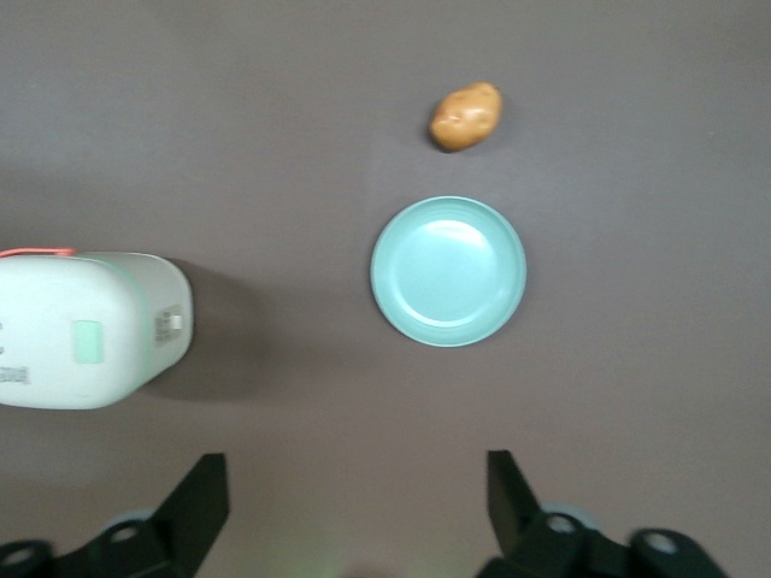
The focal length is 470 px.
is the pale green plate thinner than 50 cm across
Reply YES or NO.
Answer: YES
